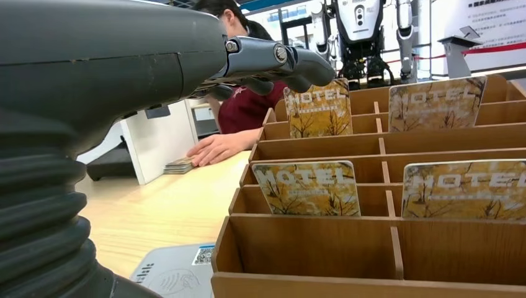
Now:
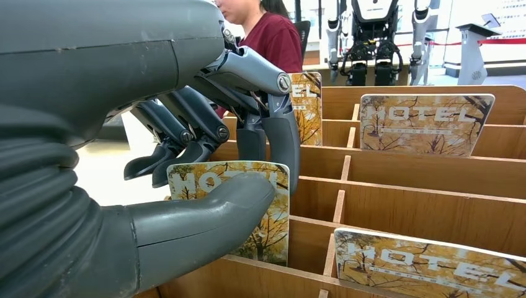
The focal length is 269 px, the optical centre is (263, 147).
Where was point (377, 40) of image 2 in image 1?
[366, 59]
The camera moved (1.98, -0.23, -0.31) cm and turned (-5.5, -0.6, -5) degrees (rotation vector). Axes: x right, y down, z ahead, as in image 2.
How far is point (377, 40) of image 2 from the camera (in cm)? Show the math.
Match in image 1: (366, 59)
Lens distortion: small
With the camera's turn undone = (366, 59) rotated by (5.5, 0.6, 5) degrees = (382, 39)
Shift in x = 382 - 377 = 5 px, too small to triangulate
Depth ≈ 122.2 cm
